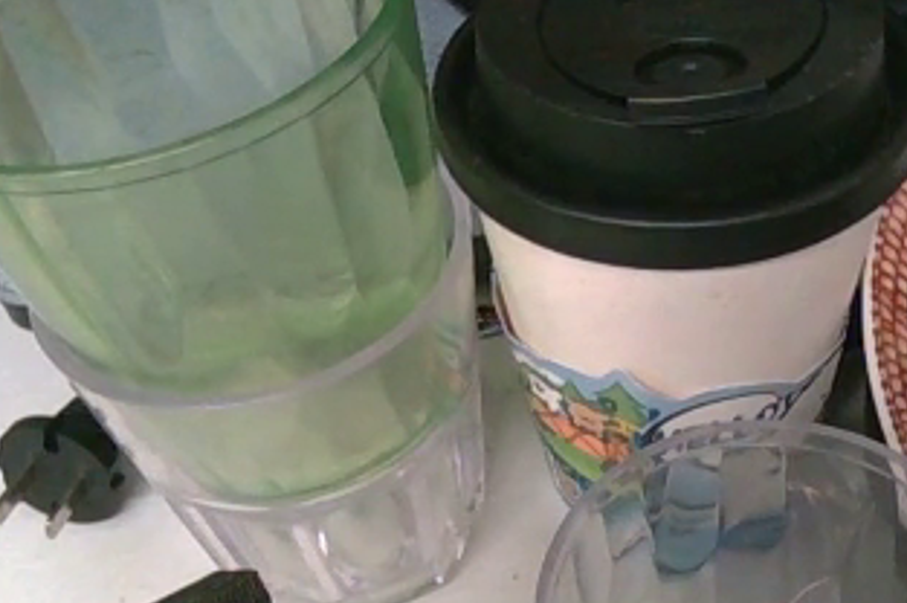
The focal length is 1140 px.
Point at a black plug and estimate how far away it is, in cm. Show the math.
Pixel: (59, 462)
Edge pixels: (33, 418), (69, 519)
Size in the image = sqrt((69 - 33)^2 + (519 - 418)^2) = 107 px
Physical size: about 2.6 cm
Distance = focal length * physical size / size in the image = 1140 * 2.6 / 107 = 27.7 cm
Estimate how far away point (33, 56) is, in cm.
19.9
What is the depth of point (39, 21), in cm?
19.9
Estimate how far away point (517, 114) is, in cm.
18.4
